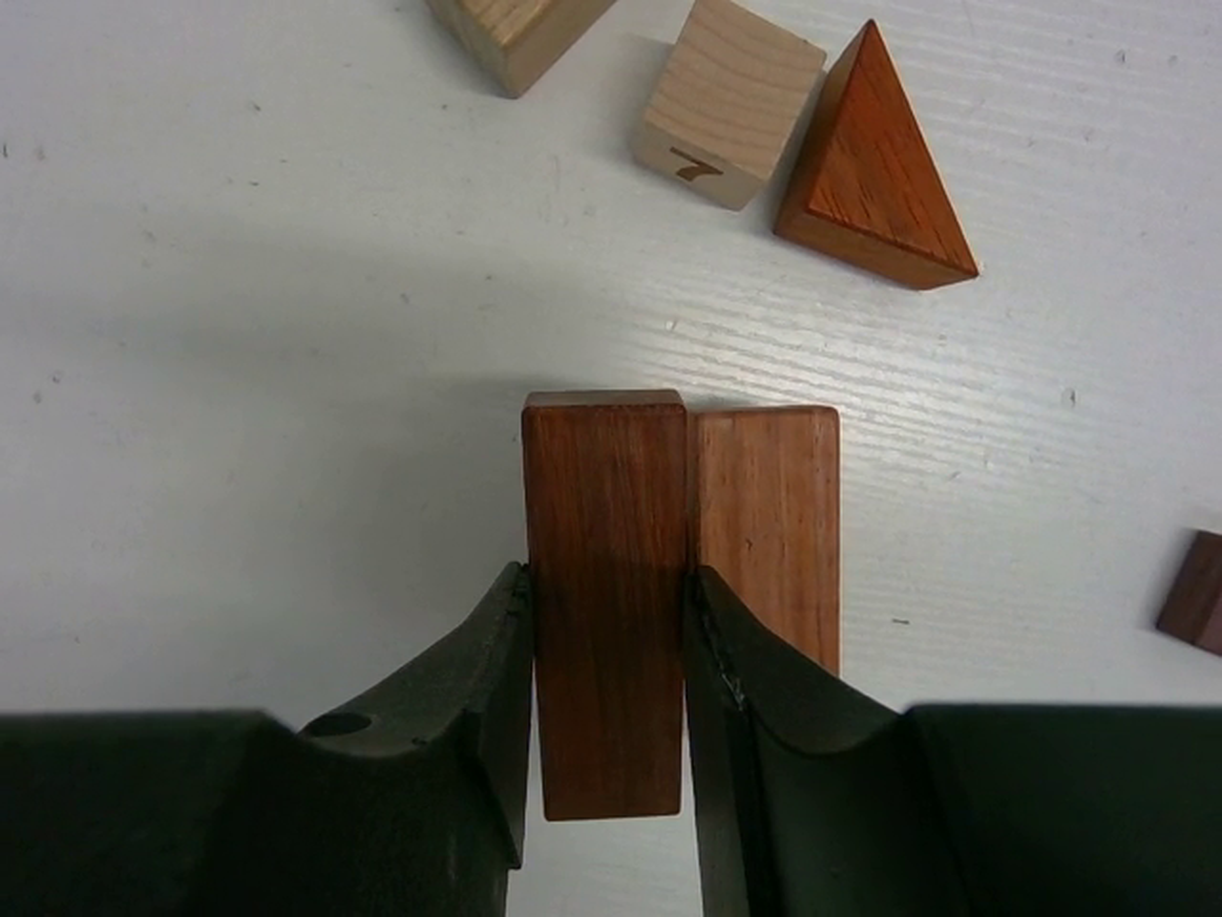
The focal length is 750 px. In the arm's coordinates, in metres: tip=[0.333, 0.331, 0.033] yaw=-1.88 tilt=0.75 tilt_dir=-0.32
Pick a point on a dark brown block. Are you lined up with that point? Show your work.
Dark brown block: pixel (1196, 593)
Going straight down, the gripper lands at: (610, 581)
Error right in the picture: about 0.154 m
Error up in the picture: about -0.015 m
Picture right, in the arm's axes = (cos(yaw), sin(yaw)) = (cos(-1.88), sin(-1.88)) = (-0.304, -0.953)
Picture up, in the arm's axes = (-sin(yaw), cos(yaw)) = (0.953, -0.304)
Move = error right * picture right + error up * picture up = 0.154 * (-0.304, -0.953) + (-0.015) * (0.953, -0.304) = (-0.061, -0.142) m
Target = tip + move = (0.333, 0.331) + (-0.061, -0.142) = (0.272, 0.189) m
Length of the move = sqrt((-0.061)^2 + (-0.142)^2) = 0.155 m
Lined up (within 0.02 m)? 0.155 >= 0.02, so no
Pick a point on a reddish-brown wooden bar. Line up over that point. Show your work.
Reddish-brown wooden bar: pixel (608, 631)
Going straight down, the gripper lands at: (610, 581)
Error right in the picture: about 0.000 m
Error up in the picture: about -0.007 m
Picture right, in the arm's axes = (cos(yaw), sin(yaw)) = (cos(-1.88), sin(-1.88)) = (-0.304, -0.953)
Picture up, in the arm's axes = (-sin(yaw), cos(yaw)) = (0.953, -0.304)
Move = error right * picture right + error up * picture up = 0.000 * (-0.304, -0.953) + (-0.007) * (0.953, -0.304) = (-0.007, 0.002) m
Target = tip + move = (0.333, 0.331) + (-0.007, 0.002) = (0.326, 0.333) m
Length of the move = sqrt((-0.007)^2 + 0.002^2) = 0.007 m
Already lined up (within 0.02 m)? 0.007 < 0.02, so yes
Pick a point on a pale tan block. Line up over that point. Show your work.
Pale tan block: pixel (512, 29)
Going straight down, the gripper lands at: (610, 581)
Error right in the picture: about -0.019 m
Error up in the picture: about 0.111 m
Picture right, in the arm's axes = (cos(yaw), sin(yaw)) = (cos(-1.88), sin(-1.88)) = (-0.304, -0.953)
Picture up, in the arm's axes = (-sin(yaw), cos(yaw)) = (0.953, -0.304)
Move = error right * picture right + error up * picture up = -0.019 * (-0.304, -0.953) + 0.111 * (0.953, -0.304) = (0.112, -0.016) m
Target = tip + move = (0.333, 0.331) + (0.112, -0.016) = (0.445, 0.315) m
Length of the move = sqrt(0.112^2 + (-0.016)^2) = 0.113 m
Already lined up (within 0.02 m)? 0.113 >= 0.02, so no
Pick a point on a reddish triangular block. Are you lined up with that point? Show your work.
Reddish triangular block: pixel (869, 163)
Going straight down, the gripper lands at: (610, 581)
Error right in the picture: about 0.056 m
Error up in the picture: about 0.085 m
Picture right, in the arm's axes = (cos(yaw), sin(yaw)) = (cos(-1.88), sin(-1.88)) = (-0.304, -0.953)
Picture up, in the arm's axes = (-sin(yaw), cos(yaw)) = (0.953, -0.304)
Move = error right * picture right + error up * picture up = 0.056 * (-0.304, -0.953) + 0.085 * (0.953, -0.304) = (0.064, -0.079) m
Target = tip + move = (0.333, 0.331) + (0.064, -0.079) = (0.397, 0.252) m
Length of the move = sqrt(0.064^2 + (-0.079)^2) = 0.102 m
Lined up (within 0.02 m)? 0.102 >= 0.02, so no
